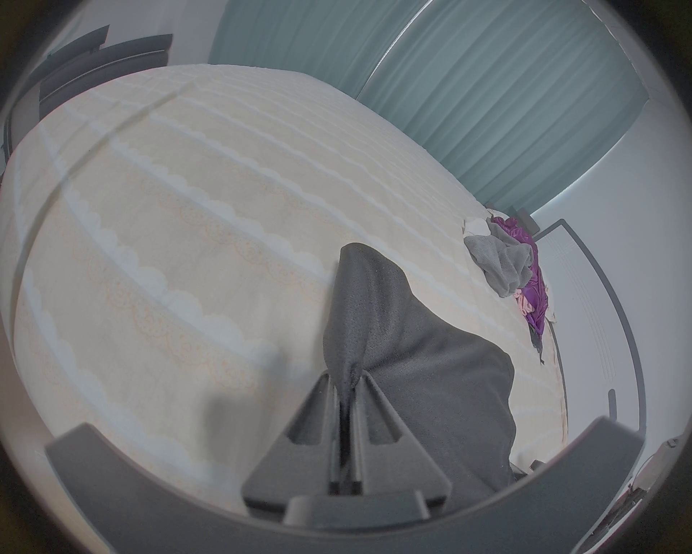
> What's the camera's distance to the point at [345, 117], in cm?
~44.8 cm.
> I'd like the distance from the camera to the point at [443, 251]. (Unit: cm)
~28.8 cm.
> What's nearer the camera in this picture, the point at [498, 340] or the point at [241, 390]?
The point at [241, 390].
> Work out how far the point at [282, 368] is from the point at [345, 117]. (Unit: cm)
~63.4 cm.
